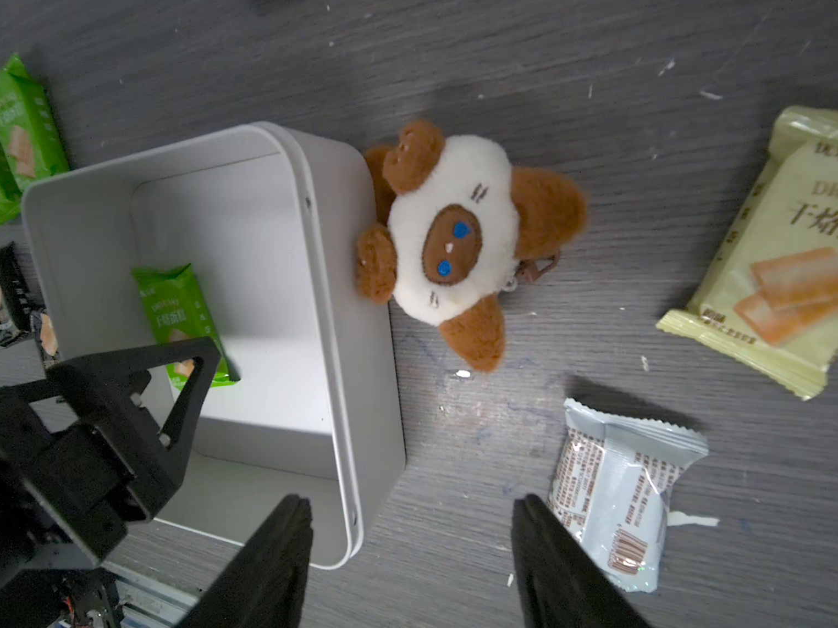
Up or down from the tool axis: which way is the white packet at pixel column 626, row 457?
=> Down.
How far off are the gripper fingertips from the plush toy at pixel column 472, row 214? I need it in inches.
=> Roughly 3.6 inches.
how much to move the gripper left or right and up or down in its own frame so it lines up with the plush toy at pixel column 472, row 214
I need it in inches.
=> 0.7 inches to the right / 2.1 inches up.
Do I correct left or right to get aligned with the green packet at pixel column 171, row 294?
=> Left.
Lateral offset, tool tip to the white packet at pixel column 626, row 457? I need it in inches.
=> 3.3 inches to the right.
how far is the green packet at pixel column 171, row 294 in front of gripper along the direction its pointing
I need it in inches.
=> Roughly 5.6 inches.
